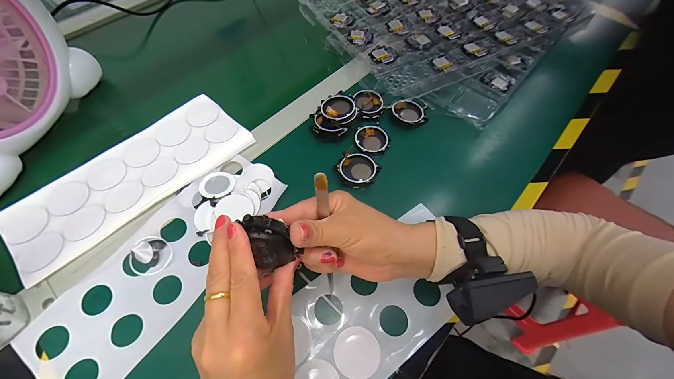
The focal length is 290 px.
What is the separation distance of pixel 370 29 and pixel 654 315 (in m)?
0.492

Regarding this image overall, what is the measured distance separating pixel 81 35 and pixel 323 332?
0.677 metres

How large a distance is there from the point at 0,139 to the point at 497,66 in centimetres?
68.3

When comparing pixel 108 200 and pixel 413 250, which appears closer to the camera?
pixel 413 250

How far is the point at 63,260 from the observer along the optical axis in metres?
0.303

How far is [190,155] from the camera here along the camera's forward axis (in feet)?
1.208

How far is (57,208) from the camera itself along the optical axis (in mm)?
333

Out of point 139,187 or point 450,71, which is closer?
point 139,187

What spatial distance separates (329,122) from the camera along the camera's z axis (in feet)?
1.210

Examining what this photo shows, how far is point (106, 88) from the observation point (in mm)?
458

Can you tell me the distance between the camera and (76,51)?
16.16 inches

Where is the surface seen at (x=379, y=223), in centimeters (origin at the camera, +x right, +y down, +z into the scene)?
(3.4, 2.7, 23.1)

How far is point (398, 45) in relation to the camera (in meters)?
0.462

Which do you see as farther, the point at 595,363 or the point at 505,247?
the point at 595,363

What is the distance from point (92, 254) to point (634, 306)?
501 millimetres

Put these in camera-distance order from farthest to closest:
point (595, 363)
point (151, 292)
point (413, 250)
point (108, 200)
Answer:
point (595, 363) → point (108, 200) → point (151, 292) → point (413, 250)

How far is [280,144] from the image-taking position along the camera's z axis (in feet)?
1.265

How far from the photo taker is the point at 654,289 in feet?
0.686

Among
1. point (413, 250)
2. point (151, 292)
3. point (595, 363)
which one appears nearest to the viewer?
point (413, 250)

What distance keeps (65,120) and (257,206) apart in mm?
328

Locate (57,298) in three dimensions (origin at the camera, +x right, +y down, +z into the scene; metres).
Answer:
(-0.280, 0.109, 0.286)

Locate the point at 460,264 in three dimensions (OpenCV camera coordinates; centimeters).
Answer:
(10.5, 6.4, 24.5)
